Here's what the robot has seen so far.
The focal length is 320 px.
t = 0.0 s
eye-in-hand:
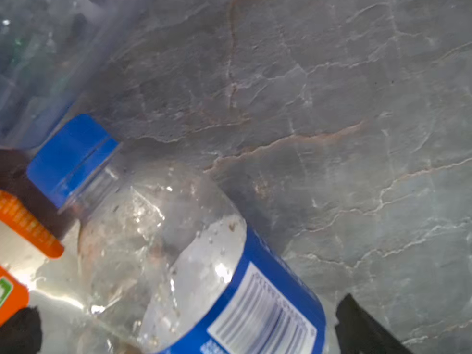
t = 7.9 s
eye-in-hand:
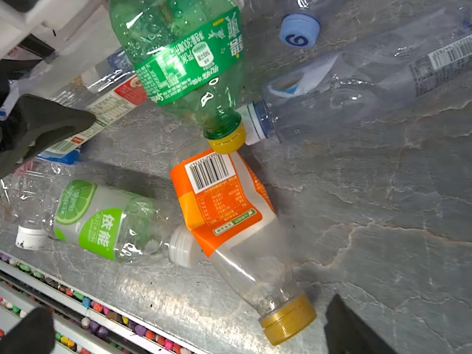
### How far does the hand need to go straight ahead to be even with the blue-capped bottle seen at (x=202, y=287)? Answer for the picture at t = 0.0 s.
0.011 metres

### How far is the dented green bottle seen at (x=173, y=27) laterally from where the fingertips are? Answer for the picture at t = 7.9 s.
0.007 metres left

